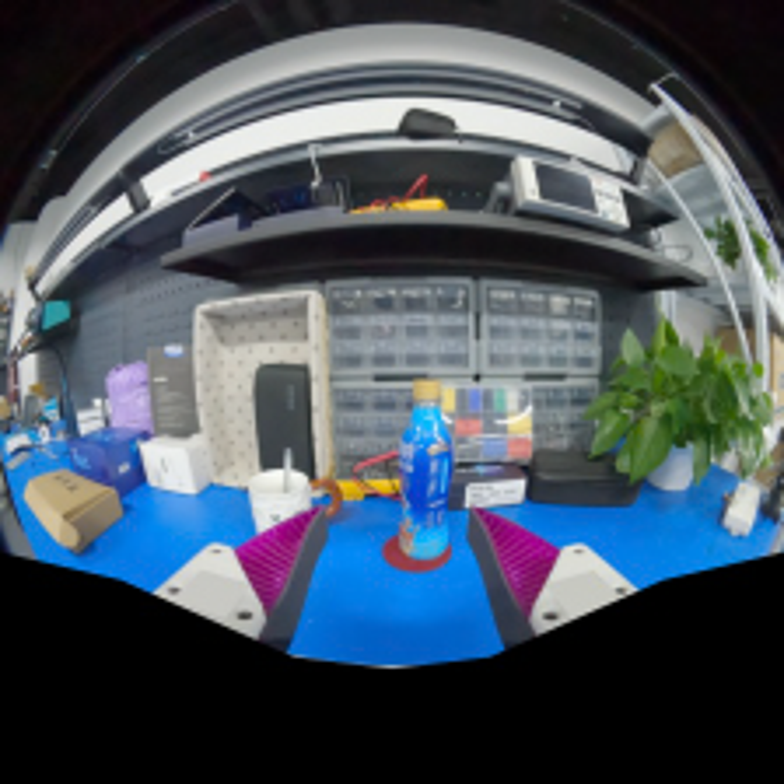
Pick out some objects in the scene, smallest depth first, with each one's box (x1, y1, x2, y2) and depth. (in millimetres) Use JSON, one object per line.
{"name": "blue plastic bottle", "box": [399, 378, 455, 560], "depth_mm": 299}
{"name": "white cup", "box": [248, 469, 312, 532], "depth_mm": 318}
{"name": "red round coaster", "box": [382, 536, 452, 574], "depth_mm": 345}
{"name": "black case", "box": [528, 452, 640, 508], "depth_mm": 418}
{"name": "white box", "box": [140, 434, 214, 494], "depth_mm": 449}
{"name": "black case", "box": [256, 364, 315, 480], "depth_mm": 477}
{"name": "beige fabric basket", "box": [192, 290, 332, 486], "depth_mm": 546}

